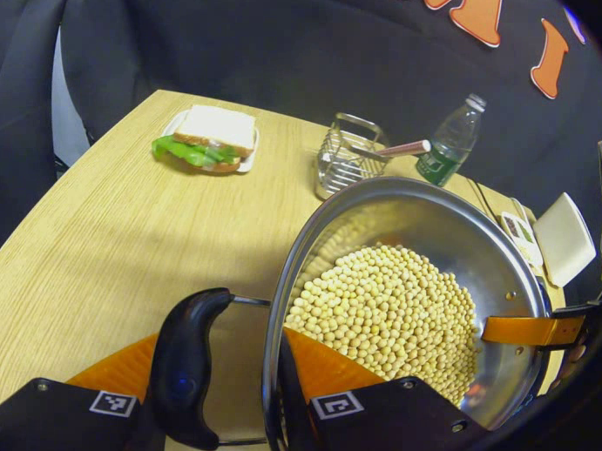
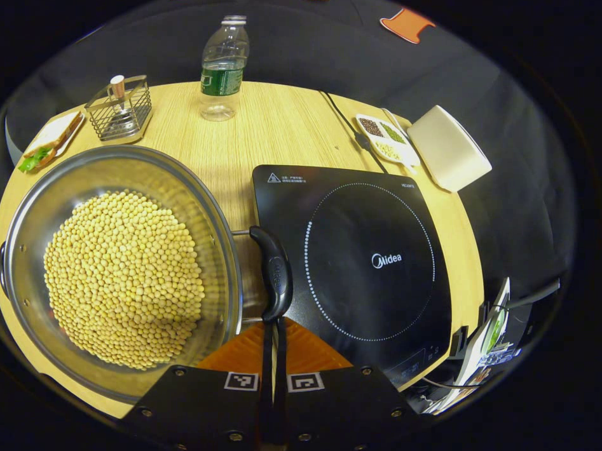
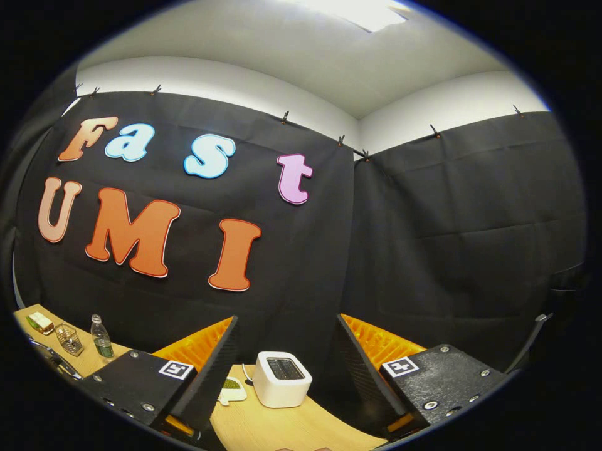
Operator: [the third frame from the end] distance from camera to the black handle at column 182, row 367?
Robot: The black handle at column 182, row 367 sits about 8.9 centimeters away.
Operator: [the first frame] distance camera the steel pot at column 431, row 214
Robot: About 23.5 centimeters.
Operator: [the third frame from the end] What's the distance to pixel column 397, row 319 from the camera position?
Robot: Looks like 21.4 centimeters.
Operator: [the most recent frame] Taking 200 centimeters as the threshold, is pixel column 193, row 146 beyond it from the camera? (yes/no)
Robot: no
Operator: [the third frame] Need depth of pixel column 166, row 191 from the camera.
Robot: Estimated at 62.3 centimeters.
